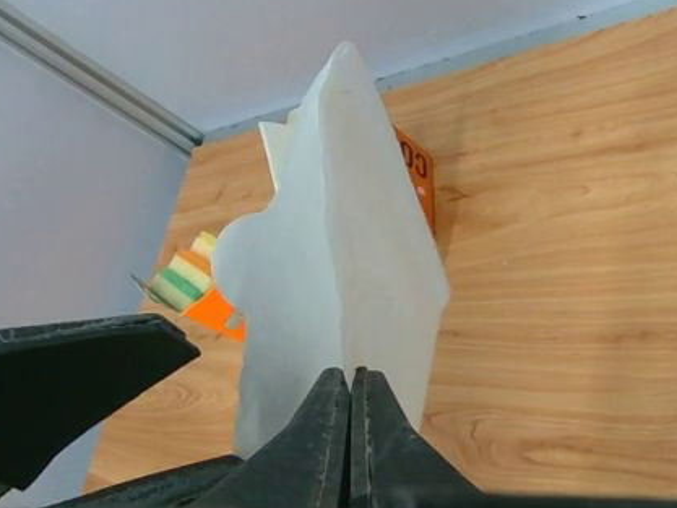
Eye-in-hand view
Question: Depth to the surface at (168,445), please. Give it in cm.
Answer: 72.4

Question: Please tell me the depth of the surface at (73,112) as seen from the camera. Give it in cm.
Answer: 88.3

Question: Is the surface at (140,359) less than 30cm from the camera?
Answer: yes

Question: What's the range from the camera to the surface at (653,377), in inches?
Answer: 16.6

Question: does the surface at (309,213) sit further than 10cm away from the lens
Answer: yes

